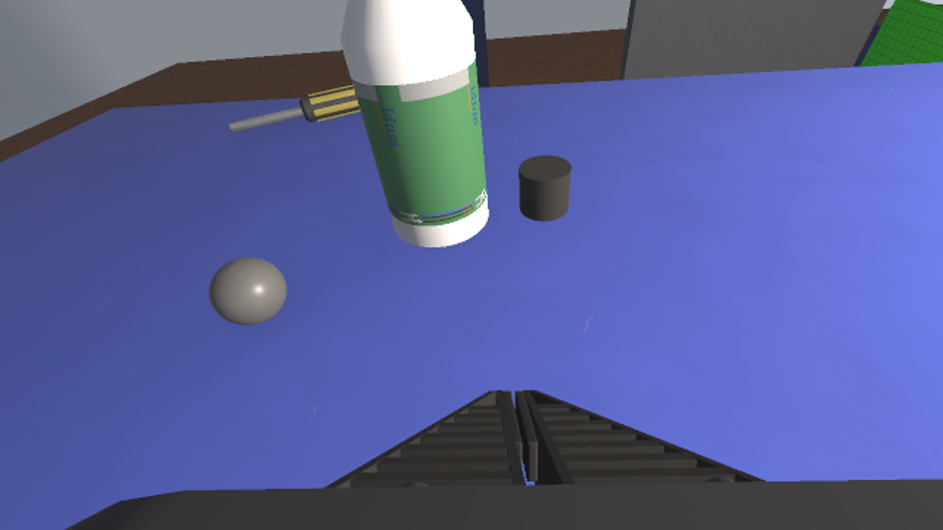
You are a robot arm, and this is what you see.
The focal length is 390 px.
<question>Is the gripper to the left of the cylinder at (544,187) in the image? Return a boolean.</question>
<answer>True</answer>
<question>How much more must the gripper move forward for its fingers to be level with the cylinder at (544,187)? Tell me briefly.</question>
<answer>0.12 m from the fingertips.</answer>
<question>gripper cam: up or down to line up with the cylinder at (544,187)? Answer in a sentence.</question>
<answer>Move the hand up.</answer>
<question>The bottle at (420,114) is the target. How far do I shift sideways and vertically to align? Answer in a sentence.</question>
<answer>That's 0.03 m left and 0.09 m up.</answer>
<question>Please state the horizontal and vertical adjustment that aligns the gripper's axis with the ball at (248,290). Answer in a sentence.</question>
<answer>You'd go 0.11 m left and 0.02 m up.</answer>
<question>The spot at pixel (799,415) within 0.2 m of the fingers' ends? Return a boolean.</question>
<answer>True</answer>
<question>What distance separates the bottle at (420,114) from the camera? Tell me briefly.</question>
<answer>Depth: 0.17 m.</answer>
